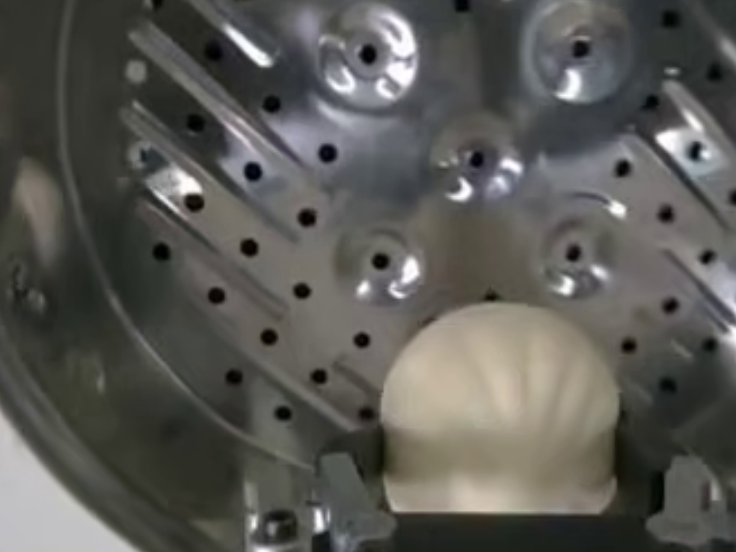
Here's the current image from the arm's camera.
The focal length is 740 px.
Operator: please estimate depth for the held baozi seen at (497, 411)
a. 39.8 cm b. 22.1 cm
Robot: b
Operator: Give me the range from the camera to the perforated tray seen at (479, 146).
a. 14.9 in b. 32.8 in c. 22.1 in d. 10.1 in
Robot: d
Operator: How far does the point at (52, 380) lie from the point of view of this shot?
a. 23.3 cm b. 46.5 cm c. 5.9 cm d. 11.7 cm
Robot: a
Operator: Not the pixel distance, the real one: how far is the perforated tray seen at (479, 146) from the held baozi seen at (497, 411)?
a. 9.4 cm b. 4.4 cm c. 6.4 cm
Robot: a
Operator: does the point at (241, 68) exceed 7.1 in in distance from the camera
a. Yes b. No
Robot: a
